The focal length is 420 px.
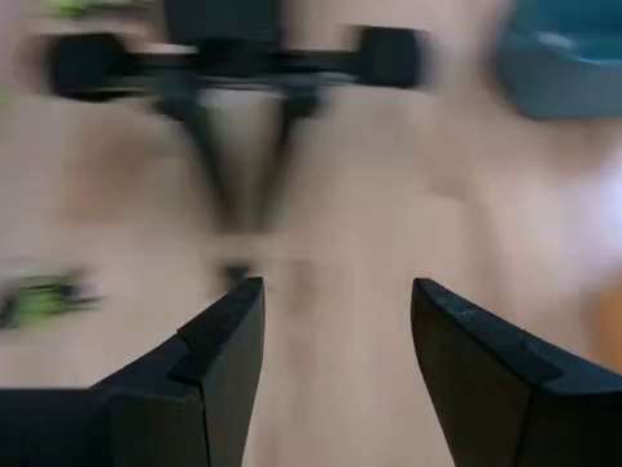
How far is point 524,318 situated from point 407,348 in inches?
2.73

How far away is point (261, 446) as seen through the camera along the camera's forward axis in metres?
0.189

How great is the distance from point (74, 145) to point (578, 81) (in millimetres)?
311

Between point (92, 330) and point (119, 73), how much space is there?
125 mm

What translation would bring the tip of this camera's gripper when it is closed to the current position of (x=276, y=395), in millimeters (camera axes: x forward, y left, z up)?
(91, 26, -59)

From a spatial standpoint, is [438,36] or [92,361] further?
[438,36]

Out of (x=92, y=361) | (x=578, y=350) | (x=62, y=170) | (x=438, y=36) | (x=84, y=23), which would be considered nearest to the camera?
(x=92, y=361)

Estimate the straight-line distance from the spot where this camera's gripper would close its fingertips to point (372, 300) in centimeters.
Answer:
12.1

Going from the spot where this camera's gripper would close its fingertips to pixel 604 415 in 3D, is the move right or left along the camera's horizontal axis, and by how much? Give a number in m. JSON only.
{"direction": "right", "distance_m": 0.025}

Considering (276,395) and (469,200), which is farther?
(469,200)

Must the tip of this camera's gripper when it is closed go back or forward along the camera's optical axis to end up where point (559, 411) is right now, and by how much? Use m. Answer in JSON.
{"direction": "back", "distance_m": 0.053}

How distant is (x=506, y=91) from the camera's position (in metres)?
0.303

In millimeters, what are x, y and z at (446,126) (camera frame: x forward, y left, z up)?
(289, -93, 73)

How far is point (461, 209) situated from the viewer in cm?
25.9

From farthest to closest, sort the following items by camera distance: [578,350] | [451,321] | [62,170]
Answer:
[62,170], [578,350], [451,321]

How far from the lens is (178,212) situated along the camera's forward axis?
23.9 cm

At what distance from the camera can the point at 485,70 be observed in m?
0.319

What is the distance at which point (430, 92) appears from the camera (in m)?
0.303

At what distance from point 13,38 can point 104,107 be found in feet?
0.312

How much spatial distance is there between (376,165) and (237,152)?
0.088 m

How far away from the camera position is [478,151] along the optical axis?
28.2 centimetres

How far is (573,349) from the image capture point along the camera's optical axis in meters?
0.224

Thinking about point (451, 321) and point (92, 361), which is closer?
point (451, 321)

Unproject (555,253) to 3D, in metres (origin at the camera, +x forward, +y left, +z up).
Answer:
(0.251, -0.145, -0.012)

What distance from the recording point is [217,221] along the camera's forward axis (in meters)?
0.239

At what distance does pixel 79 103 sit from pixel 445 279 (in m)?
0.252

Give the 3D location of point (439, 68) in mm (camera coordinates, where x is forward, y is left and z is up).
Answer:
(315, -97, 124)
